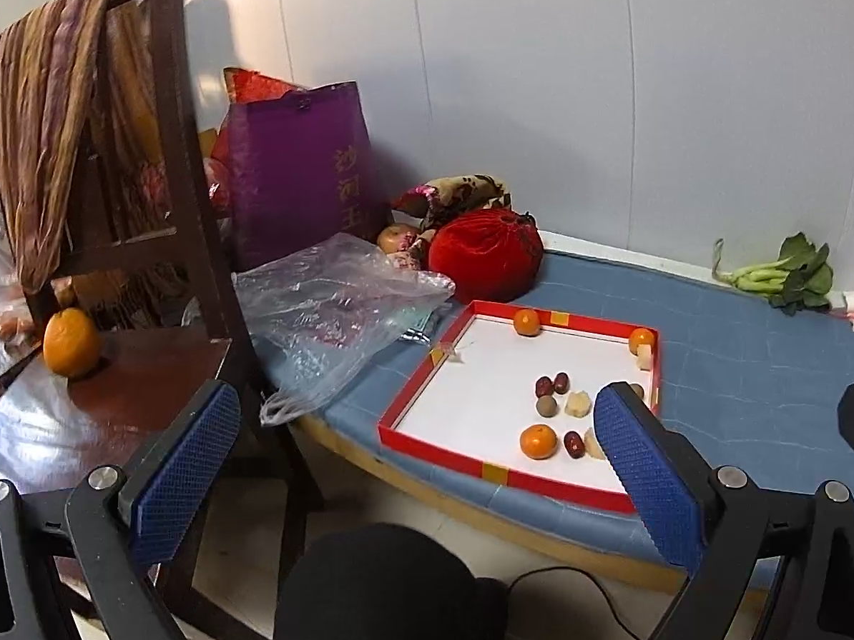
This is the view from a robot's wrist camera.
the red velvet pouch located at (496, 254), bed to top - 8.6cm
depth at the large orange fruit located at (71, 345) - 41.3cm
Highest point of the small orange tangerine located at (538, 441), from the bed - 3.9cm
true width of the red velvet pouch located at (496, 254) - 17.5cm
